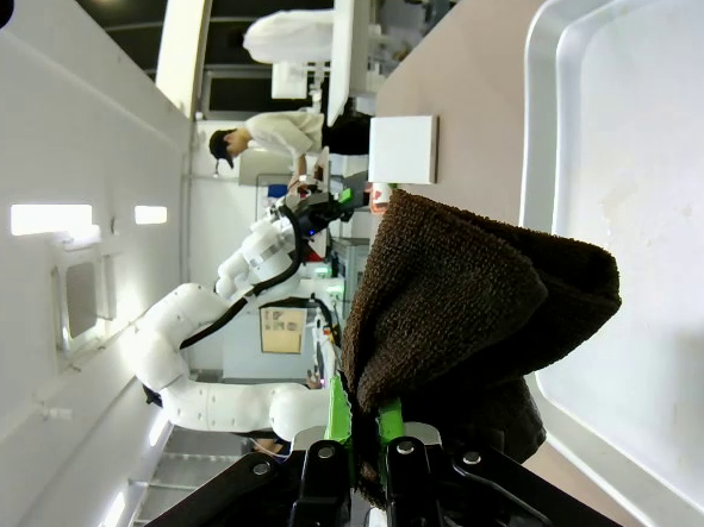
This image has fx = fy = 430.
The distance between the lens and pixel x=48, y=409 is 7 feet.
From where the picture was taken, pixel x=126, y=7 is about 15 feet away.
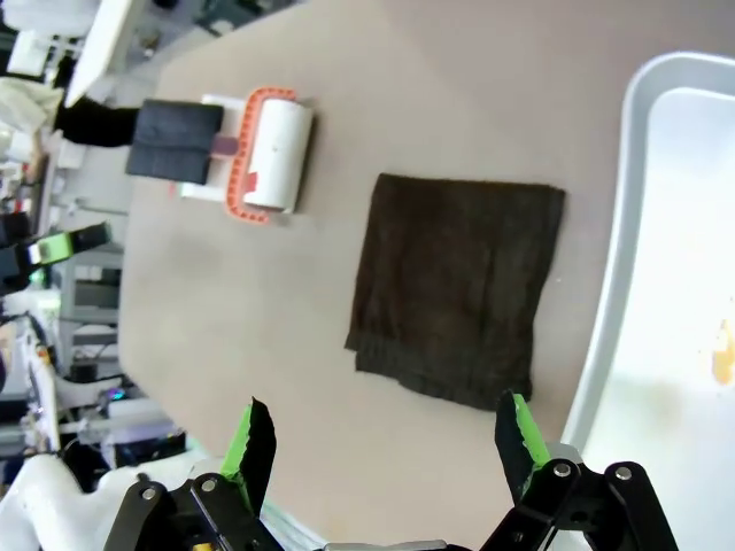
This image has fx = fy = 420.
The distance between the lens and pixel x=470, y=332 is 1 foot.
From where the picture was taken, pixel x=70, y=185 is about 12 feet away.
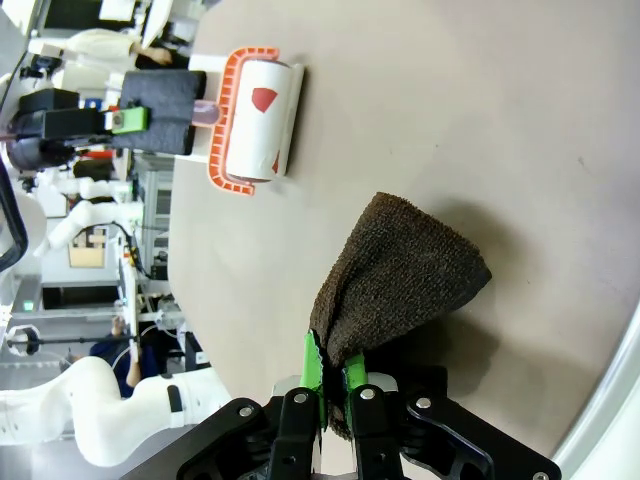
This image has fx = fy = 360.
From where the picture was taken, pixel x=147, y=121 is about 1 foot away.
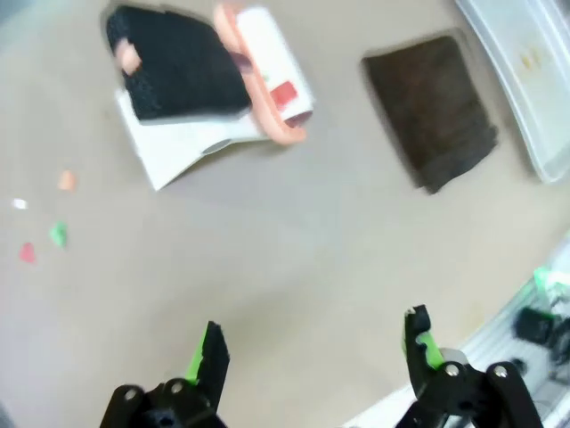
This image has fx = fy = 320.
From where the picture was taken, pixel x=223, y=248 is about 1 foot away.
